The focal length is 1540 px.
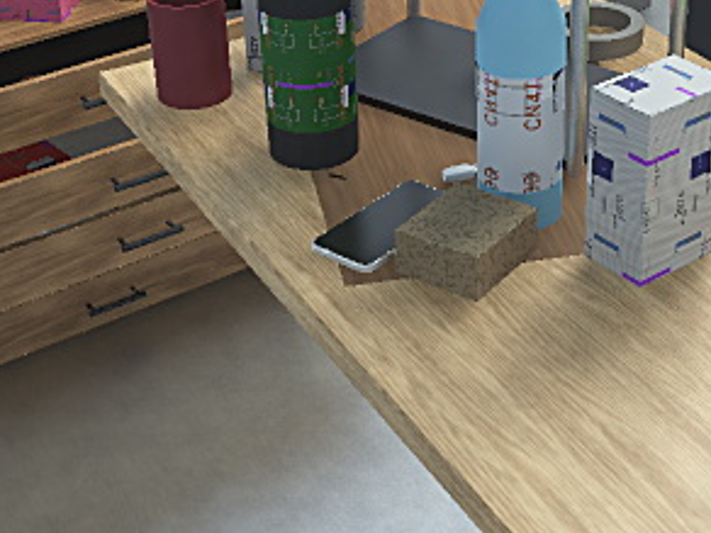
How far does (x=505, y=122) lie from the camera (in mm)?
1301

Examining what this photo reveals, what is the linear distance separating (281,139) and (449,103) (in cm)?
19.1

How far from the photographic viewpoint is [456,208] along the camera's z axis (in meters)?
1.312

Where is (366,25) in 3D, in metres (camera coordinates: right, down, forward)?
(0.012, -0.273, 1.741)

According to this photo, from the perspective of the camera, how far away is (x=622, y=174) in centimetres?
123.9

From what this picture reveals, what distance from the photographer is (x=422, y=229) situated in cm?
128.5

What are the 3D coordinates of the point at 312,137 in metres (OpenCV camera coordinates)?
(-0.040, -0.121, 1.447)

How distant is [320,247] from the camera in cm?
133.6

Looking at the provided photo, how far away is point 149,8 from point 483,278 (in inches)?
19.48

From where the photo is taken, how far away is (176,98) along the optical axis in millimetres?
1579

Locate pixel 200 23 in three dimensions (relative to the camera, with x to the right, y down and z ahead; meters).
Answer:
(-0.154, -0.242, 1.535)

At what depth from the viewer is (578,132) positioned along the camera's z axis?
1.408 meters

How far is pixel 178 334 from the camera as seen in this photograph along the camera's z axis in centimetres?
268.9

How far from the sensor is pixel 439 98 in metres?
1.558
